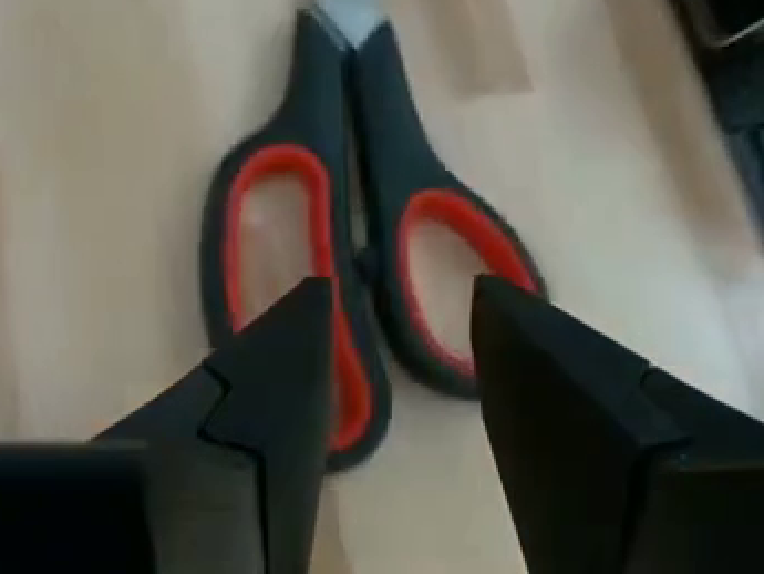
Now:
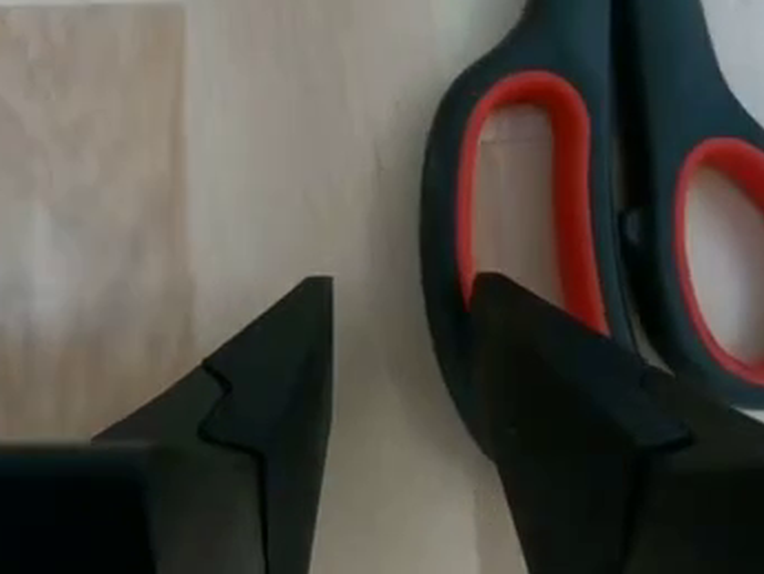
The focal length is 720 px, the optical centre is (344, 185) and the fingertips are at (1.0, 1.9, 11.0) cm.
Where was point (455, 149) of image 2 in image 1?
[224, 215]
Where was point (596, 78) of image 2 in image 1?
[335, 158]
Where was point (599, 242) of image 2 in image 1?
[343, 276]
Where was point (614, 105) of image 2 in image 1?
[349, 177]
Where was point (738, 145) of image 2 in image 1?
[444, 194]
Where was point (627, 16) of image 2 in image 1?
[357, 111]
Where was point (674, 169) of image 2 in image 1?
[398, 213]
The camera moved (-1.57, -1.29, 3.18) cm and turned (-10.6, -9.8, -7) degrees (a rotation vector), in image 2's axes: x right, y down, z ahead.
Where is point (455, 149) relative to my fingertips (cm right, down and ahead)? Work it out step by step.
Match in image 1: (224, 215)
Lens distortion: small
With the camera's turn undone = (224, 215) rotated by (10.6, 9.8, 7) degrees = (353, 74)
Parallax in x = 353 − 455 = -102 px
Pixels from centre = 353 − 344 = 9 px
Depth = (focal length × move right − pixels from centre × move ahead) ÷ parallax = (720 × (-1.57) − 9 × 3.18) ÷ (-102) = (-1130.4 − 28.62) ÷ (-102) = -1159.02 ÷ (-102) = 11.4 cm
Right of the camera = (x − centre x) × depth ÷ focal length = (455 − 344) × 11.4 ÷ 720 = 1.8 cm
Down from the camera = (y − centre y) × depth ÷ focal length = (149 − 185) × 11.4 ÷ 720 = -0.6 cm
From the fingertips = (right, down, depth) − fingertips = (1.8, -0.6, 11.4) − (1.0, 1.9, 11.0) = (0.8, -2.5, 0.4) cm
Is that point where the fingertips would close? no
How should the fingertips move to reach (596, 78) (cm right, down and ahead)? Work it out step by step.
Match in image 1: (335, 158)
Lens distortion: small
With the camera's turn undone = (335, 158) rotated by (10.6, 9.8, 7) degrees = (472, 28)
Parallax in x = 472 − 596 = -124 px
Pixels from centre = 472 − 344 = 128 px
Depth = (focal length × move right − pixels from centre × move ahead) ÷ parallax = (720 × (-1.57) − 128 × 3.18) ÷ (-124) = (-1130.4 − 407.04) ÷ (-124) = -1537.44 ÷ (-124) = 12.4 cm
Right of the camera = (x − centre x) × depth ÷ focal length = (596 − 344) × 12.4 ÷ 720 = 4.3 cm
Down from the camera = (y − centre y) × depth ÷ focal length = (78 − 185) × 12.4 ÷ 720 = -1.8 cm
From the fingertips = (right, down, depth) − fingertips = (4.3, -1.8, 12.4) − (1.0, 1.9, 11.0) = (3.3, -3.7, 1.4) cm
Is that point where the fingertips would close? no
